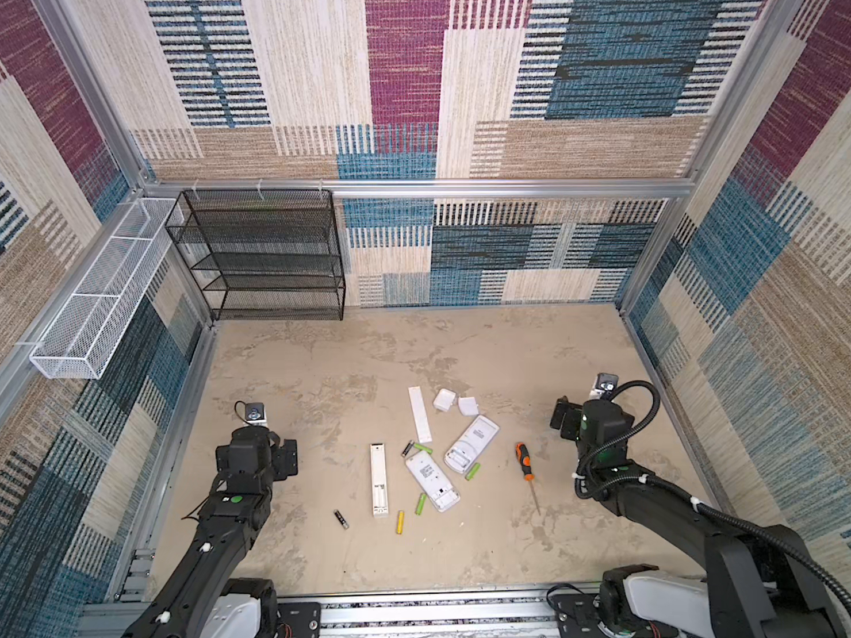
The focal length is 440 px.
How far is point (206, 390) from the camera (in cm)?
107.8
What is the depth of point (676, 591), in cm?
55.3
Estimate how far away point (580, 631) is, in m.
0.737
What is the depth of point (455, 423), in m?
0.999
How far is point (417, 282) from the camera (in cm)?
121.8
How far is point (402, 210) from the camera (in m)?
1.050
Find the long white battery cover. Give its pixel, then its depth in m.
(417, 398), 1.052 m
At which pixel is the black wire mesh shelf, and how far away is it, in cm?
(248, 253), 112.2 cm
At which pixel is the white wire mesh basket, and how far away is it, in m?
(94, 314), 0.750 m
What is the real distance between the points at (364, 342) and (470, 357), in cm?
28.1
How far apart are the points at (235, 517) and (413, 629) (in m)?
0.395
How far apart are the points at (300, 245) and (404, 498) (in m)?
0.672
